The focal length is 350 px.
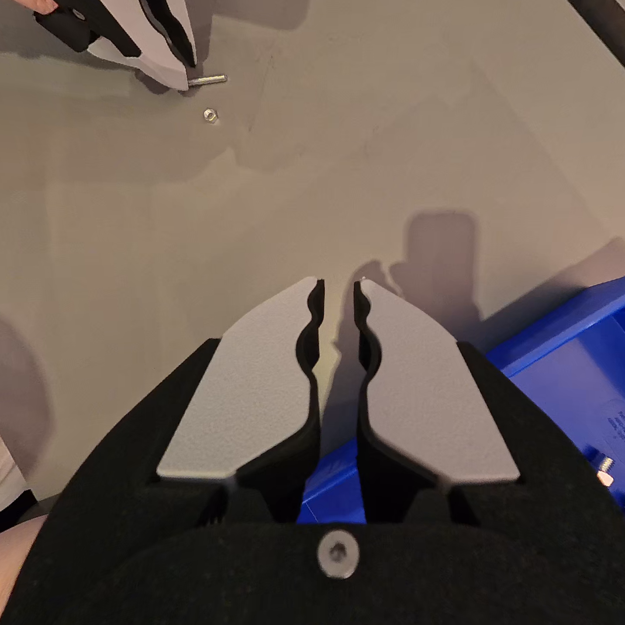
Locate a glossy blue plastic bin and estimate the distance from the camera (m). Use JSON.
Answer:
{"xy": [602, 344], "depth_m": 0.226}

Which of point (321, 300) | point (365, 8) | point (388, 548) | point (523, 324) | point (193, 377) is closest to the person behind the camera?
point (388, 548)

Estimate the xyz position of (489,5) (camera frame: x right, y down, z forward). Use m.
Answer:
(0.130, -0.223, 0.245)

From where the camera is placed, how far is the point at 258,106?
0.287 m

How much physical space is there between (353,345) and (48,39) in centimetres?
38.1

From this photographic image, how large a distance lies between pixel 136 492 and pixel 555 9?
36.2 cm

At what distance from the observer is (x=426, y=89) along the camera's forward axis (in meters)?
0.256

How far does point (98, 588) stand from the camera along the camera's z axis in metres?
0.048

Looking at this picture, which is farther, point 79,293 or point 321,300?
point 79,293

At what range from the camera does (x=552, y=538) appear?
5.2cm

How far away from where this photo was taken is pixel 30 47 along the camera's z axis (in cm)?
33.6

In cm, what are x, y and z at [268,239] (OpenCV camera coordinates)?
(-3.3, -5.9, 28.6)

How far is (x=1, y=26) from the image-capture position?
0.342 m

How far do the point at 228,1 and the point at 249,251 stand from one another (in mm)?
205

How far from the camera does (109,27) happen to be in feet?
0.717

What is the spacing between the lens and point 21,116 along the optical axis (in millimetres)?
338

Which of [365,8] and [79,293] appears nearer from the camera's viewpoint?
[365,8]
